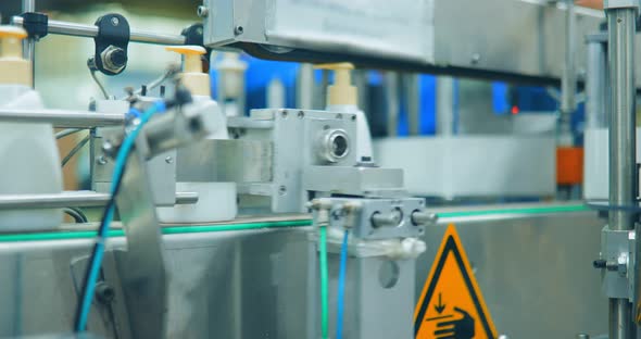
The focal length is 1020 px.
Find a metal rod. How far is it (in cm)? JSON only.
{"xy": [93, 32], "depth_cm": 123.7}
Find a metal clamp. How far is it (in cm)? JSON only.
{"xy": [111, 44], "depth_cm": 125.8}
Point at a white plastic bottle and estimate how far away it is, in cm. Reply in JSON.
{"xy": [206, 191], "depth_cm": 120.4}
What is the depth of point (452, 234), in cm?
133.6
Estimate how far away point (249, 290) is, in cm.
117.0
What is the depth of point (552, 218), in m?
1.470
